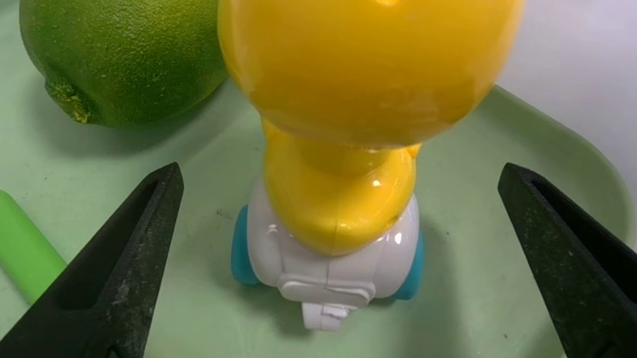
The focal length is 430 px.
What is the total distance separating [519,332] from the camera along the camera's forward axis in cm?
14.2

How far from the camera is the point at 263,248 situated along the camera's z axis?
116 mm

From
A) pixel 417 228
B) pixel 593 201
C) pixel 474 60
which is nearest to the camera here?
pixel 474 60

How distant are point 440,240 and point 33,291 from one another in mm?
136

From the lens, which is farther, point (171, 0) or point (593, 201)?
point (593, 201)

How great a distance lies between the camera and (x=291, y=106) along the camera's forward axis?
0.067 metres

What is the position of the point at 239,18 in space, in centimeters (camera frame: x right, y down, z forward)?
(-1.2, -2.4, 6.3)

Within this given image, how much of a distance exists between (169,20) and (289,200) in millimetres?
71

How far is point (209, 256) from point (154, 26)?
0.077 metres

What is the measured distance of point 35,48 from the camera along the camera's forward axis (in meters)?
0.125

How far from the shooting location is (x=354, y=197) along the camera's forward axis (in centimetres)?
9.9

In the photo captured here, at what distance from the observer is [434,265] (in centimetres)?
15.1

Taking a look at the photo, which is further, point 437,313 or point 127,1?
point 437,313

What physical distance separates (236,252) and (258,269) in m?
0.012

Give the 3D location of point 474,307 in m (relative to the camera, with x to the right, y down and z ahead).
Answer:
(0.053, 0.044, 0.145)

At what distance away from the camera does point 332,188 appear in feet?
0.321

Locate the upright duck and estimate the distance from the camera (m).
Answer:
(348, 87), 0.061 m

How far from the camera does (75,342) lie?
0.065 metres
